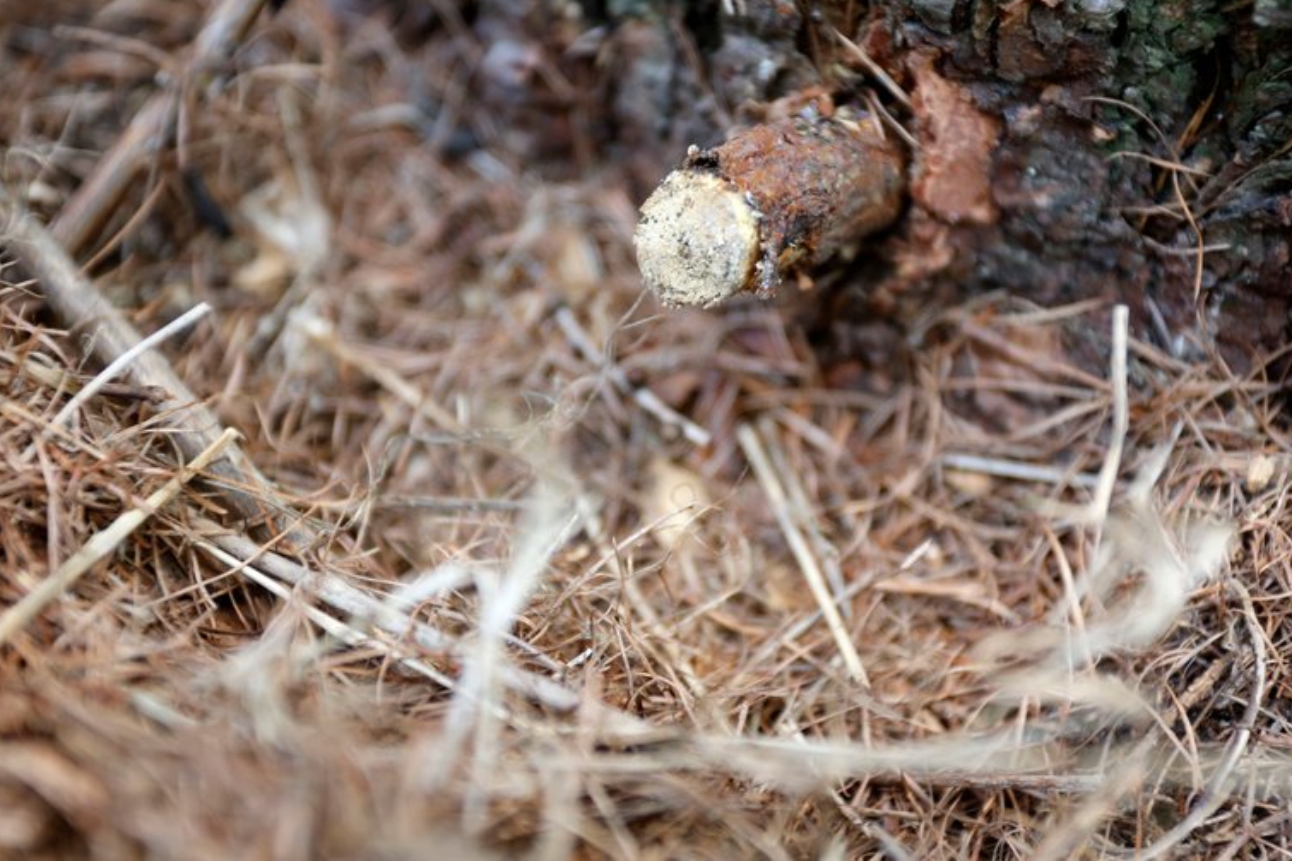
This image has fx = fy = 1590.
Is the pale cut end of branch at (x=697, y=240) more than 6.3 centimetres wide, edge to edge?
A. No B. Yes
A.
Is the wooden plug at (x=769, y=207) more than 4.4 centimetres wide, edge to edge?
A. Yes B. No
B.
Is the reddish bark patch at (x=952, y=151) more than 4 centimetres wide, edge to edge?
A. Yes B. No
B.
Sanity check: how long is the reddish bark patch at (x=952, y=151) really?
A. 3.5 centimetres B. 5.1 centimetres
A.
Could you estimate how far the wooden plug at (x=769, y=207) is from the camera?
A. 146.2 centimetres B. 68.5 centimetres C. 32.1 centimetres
C.
